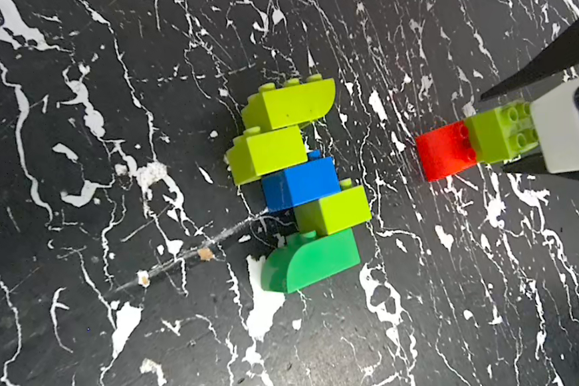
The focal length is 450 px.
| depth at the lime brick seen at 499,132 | 28 centimeters. |
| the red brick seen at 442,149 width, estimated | 4 centimeters. |
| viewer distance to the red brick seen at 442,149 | 30 centimeters. |
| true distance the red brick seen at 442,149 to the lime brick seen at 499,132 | 4 centimeters. |
